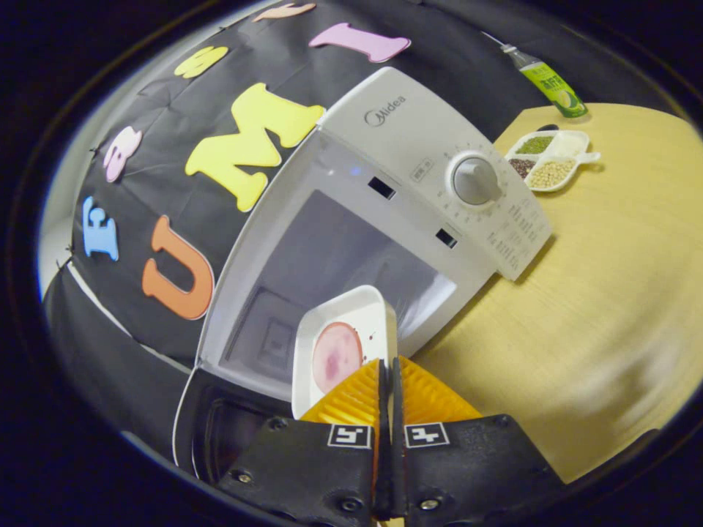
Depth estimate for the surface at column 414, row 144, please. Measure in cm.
About 13.5 cm
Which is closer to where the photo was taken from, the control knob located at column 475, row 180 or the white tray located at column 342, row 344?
The control knob
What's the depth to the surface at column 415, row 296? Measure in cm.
About 28.9 cm
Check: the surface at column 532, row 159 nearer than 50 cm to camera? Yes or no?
Yes
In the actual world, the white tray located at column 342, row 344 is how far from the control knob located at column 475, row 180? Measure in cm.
About 19.7 cm
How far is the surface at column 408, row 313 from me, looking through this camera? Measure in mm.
About 275 mm
